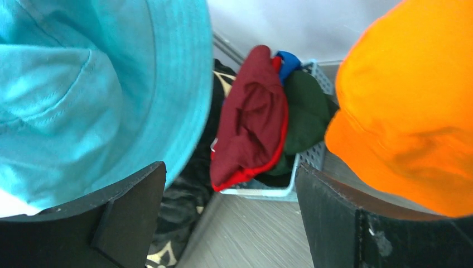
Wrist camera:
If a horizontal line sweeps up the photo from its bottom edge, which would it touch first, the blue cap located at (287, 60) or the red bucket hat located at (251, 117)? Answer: The red bucket hat
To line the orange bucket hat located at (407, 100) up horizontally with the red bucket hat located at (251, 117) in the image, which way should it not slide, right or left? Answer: Right
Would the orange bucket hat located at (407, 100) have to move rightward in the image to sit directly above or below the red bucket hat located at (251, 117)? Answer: No
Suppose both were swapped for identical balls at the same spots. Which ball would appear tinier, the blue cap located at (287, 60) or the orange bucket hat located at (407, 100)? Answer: The blue cap
